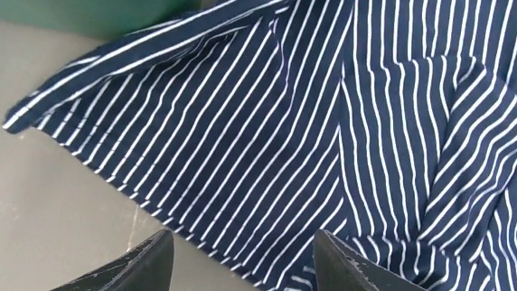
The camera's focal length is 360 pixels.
For alignment with the green tray at (x=104, y=4), would you move the gripper left or right?
[A] right
[B] left
B

In the approach direction, what's the distance between the fingertips and the green tray at (x=104, y=4)?
[A] 1.1 cm
[B] 4.0 cm
[C] 2.1 cm
B

